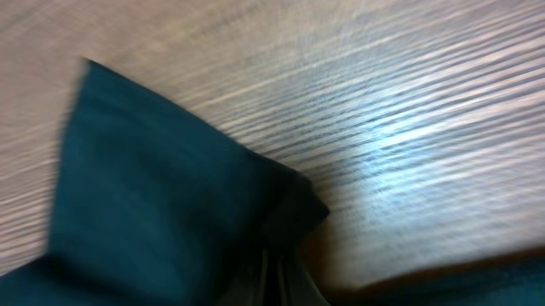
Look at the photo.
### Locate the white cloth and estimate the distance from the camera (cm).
Not in view.

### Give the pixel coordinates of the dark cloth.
(170, 204)

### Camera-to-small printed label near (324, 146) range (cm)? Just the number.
Not in this picture.

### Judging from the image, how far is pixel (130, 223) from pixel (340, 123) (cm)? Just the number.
11.3

